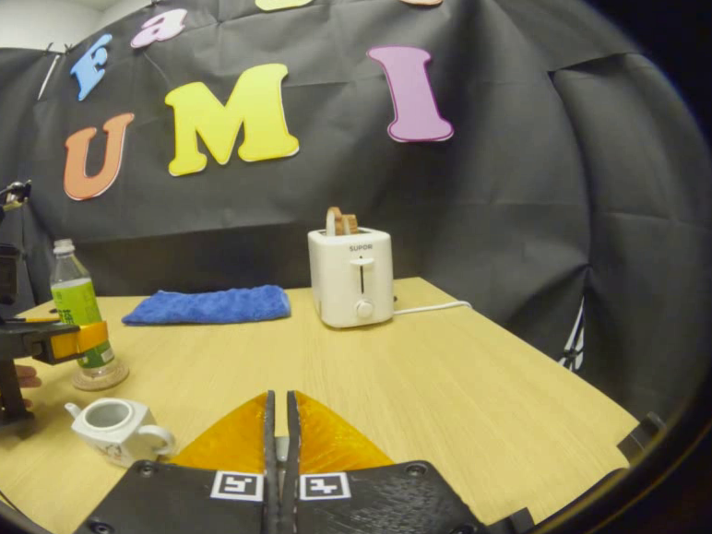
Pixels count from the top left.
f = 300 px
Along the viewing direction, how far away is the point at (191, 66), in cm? It's roughly 55.5 centimetres from the lens.
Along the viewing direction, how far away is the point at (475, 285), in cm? It's roughly 69.8 centimetres from the lens.
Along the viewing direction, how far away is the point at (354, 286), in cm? It's roughly 46.1 centimetres from the lens.
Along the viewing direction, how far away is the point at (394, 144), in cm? It's roughly 61.6 centimetres from the lens.
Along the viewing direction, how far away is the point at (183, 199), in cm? It's roughly 62.9 centimetres from the lens.
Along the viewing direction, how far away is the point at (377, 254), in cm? It's roughly 45.9 centimetres from the lens.
